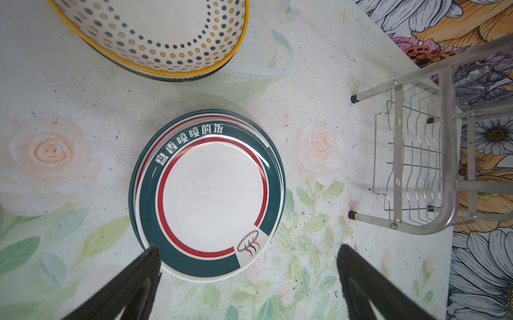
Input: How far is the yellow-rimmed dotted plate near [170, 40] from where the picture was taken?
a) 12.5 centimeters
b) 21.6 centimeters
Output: b)
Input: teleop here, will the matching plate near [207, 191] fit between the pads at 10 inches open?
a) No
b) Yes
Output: b)
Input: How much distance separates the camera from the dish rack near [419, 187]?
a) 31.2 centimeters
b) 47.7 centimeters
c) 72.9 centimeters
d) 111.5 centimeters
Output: b)
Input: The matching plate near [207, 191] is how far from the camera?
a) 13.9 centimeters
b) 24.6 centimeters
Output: b)
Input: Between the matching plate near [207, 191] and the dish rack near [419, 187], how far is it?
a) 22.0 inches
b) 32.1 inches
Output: a)
